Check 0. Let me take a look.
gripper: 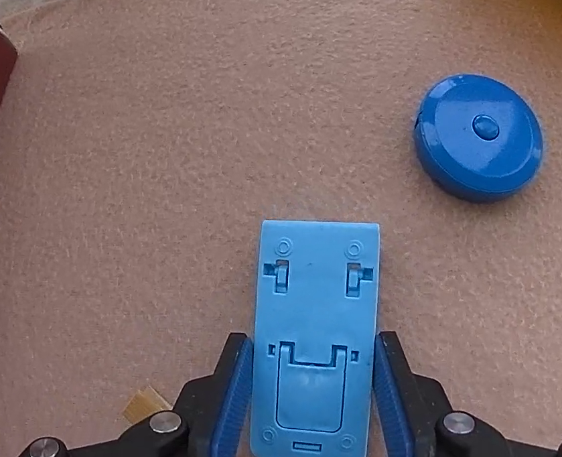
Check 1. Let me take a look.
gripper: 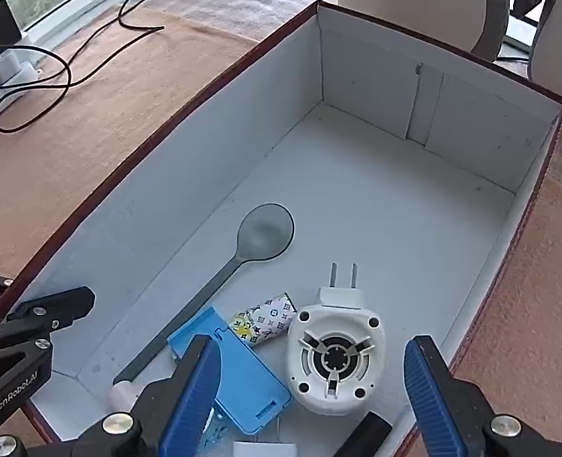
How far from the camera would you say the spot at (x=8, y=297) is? about 7.0 inches
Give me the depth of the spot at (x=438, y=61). about 9.8 inches
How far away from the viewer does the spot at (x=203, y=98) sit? about 9.2 inches
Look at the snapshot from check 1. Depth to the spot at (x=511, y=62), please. about 15.0 inches
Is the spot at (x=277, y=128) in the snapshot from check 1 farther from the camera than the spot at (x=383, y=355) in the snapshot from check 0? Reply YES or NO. YES
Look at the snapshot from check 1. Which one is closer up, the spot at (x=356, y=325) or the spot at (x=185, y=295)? the spot at (x=356, y=325)
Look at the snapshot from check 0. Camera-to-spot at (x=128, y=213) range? about 6.1 inches
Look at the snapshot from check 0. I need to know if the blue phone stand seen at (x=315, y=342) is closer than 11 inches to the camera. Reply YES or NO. YES
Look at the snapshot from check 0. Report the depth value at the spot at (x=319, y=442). about 4.4 inches
